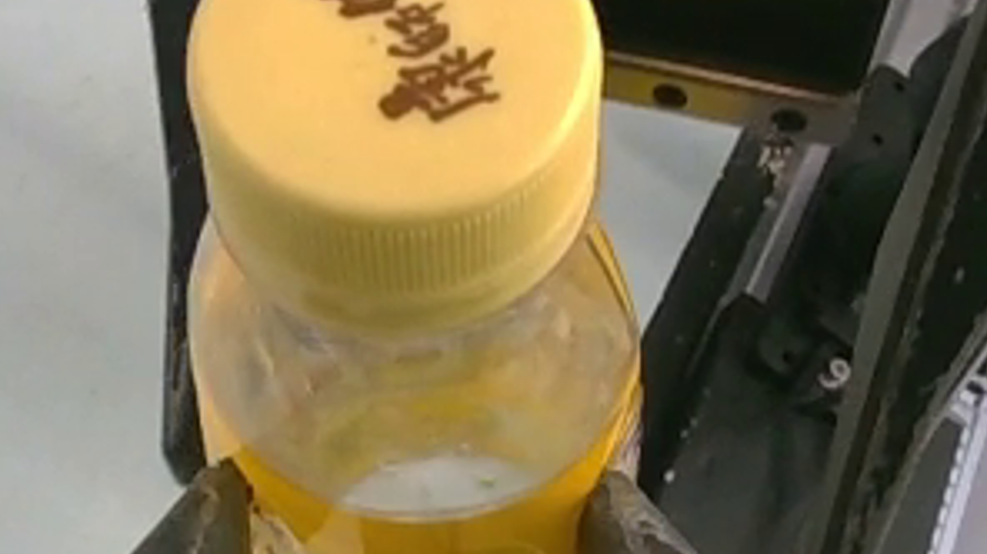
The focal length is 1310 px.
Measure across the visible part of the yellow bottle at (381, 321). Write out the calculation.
True span ≈ 4.3 cm
Edges: (191, 324), (634, 319)
Span in pixels = √((634 − 191)² + (324 − 319)²) = 443 px
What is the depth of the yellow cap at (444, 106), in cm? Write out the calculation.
True span ≈ 2.8 cm
Edges: (191, 106), (598, 106)
Span in pixels = 598 − 191 = 407 px
Distance = focal length × true span ÷ span in pixels = 1310 × 2.8 ÷ 407 = 9.0 cm
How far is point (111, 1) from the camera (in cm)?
50.5
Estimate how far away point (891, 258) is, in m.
0.17
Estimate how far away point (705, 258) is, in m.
0.57
